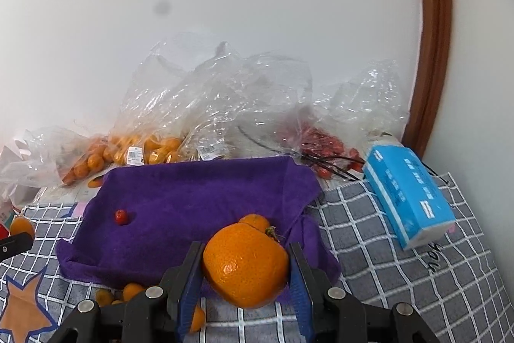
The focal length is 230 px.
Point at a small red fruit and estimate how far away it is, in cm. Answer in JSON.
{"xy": [121, 217], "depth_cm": 32.3}
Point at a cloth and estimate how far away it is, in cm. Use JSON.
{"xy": [176, 205], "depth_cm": 35.4}
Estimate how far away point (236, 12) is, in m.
0.34
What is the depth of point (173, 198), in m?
0.37
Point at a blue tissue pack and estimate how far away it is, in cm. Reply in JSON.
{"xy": [421, 215], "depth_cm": 22.7}
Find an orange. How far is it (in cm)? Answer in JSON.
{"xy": [245, 265], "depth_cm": 9.4}
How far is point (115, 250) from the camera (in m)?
0.30
